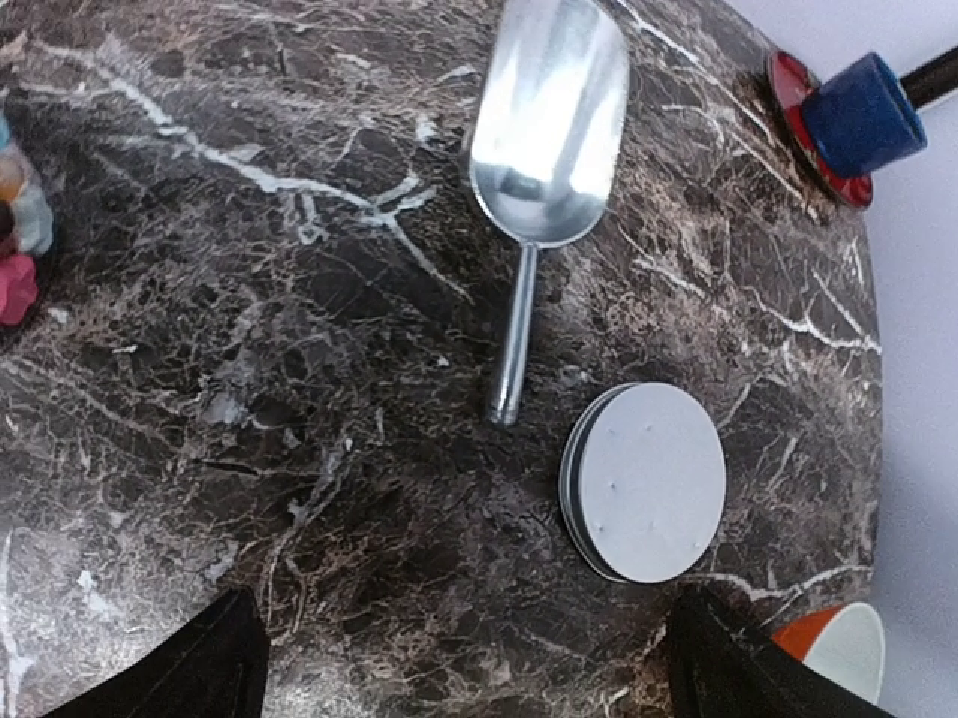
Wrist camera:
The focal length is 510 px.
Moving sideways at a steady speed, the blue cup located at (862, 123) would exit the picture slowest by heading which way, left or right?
left
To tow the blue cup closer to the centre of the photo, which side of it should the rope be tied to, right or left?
left
